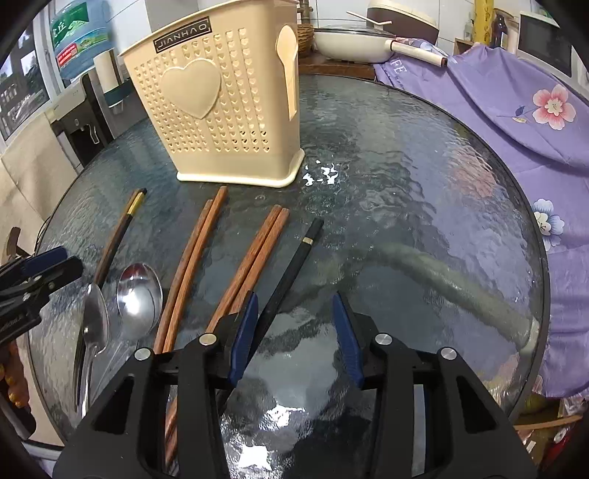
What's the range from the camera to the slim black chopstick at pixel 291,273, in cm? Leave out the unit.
14.4
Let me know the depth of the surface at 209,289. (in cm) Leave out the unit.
14.5
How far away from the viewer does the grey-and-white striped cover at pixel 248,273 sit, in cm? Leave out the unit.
not in this picture
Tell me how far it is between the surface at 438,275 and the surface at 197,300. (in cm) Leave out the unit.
16.8
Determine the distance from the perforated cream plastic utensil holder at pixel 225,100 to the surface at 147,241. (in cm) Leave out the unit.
13.9
